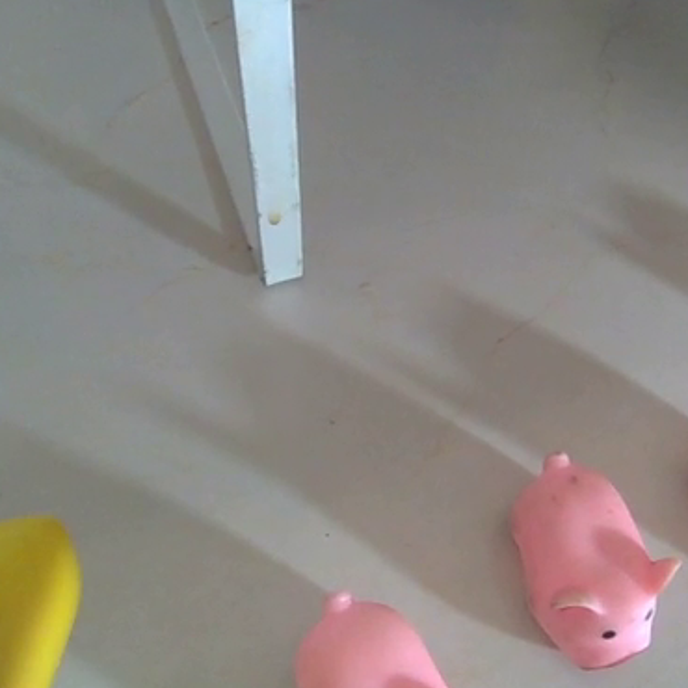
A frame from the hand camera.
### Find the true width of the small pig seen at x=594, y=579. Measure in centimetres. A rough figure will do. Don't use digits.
four centimetres

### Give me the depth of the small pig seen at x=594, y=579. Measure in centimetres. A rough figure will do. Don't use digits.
seventeen centimetres

